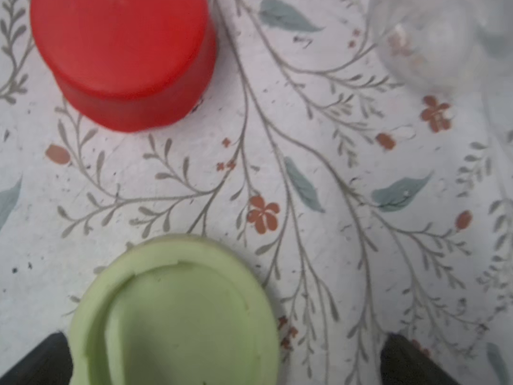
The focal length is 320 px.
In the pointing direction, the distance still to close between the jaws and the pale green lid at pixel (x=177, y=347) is 2.4 cm.
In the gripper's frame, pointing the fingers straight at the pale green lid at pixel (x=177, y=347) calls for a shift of 2.1 cm to the left and 3.0 cm down.
